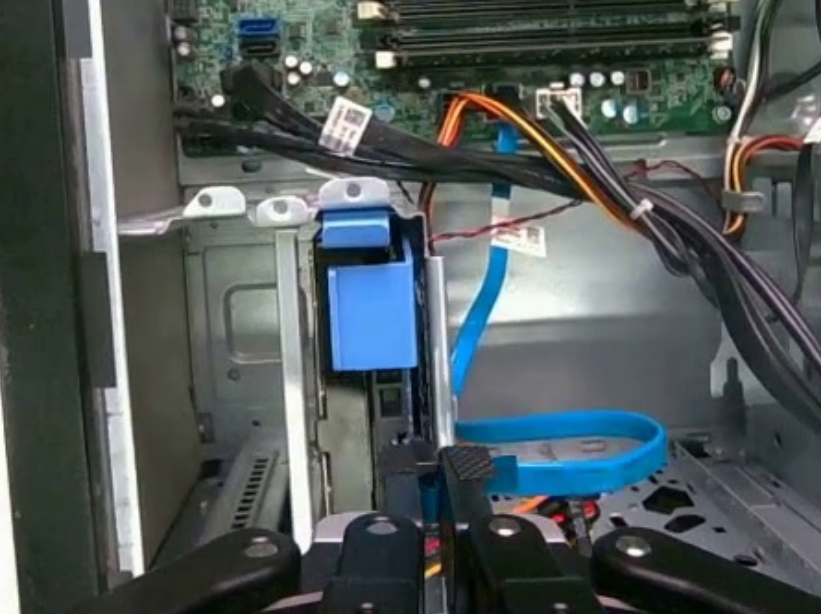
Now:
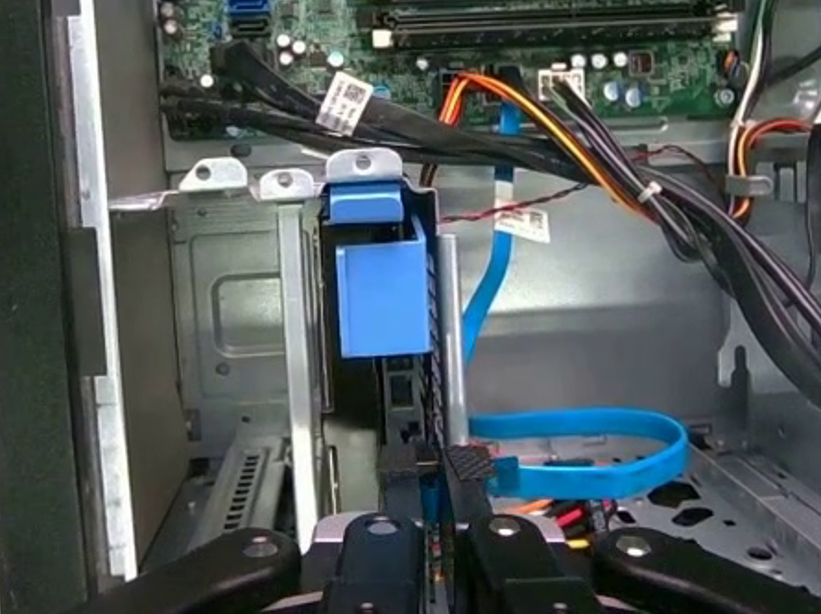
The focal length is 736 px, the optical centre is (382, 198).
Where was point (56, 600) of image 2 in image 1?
[70, 592]
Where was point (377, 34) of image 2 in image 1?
[380, 55]
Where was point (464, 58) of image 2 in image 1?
[464, 77]
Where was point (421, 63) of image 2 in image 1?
[423, 82]
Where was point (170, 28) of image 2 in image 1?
[183, 50]
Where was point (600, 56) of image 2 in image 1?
[598, 74]
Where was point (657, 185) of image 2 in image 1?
[649, 202]
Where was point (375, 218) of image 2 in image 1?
[364, 243]
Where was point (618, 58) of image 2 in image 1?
[616, 76]
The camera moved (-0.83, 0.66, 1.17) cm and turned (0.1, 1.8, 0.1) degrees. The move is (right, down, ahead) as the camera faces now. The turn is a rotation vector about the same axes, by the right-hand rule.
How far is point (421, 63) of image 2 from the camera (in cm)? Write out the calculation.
In image 1: (423, 82)
Lens distortion: small
Without the rotation = (423, 82) rotated by (-0.1, -1.8, -0.1) degrees = (400, 83)
Shift in x = 400 - 421 = -21 px
Pixels from centre = 400 - 382 = 18 px
Depth = (focal length × move right - pixels from centre × move ahead) / shift = (736 × (-0.83) - 18 × 1.17) / (-21) = (-610.88 - 21.06) / (-21) = -631.94 / (-21) = 30.1 cm
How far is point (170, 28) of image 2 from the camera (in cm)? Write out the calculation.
In image 1: (183, 50)
Lens distortion: small
Without the rotation = (183, 50) rotated by (-0.1, -1.8, -0.1) degrees = (158, 50)
Shift in y = 50 - 28 = 22 px
Pixels from centre = 50 - 198 = -148 px
Depth = (focal length × move down - pixels from centre × move ahead) / shift = (736 × 0.66 - (-148) × 1.17) / 22 = (485.76 - (-173.16)) / 22 = 658.92 / 22 = 30.0 cm
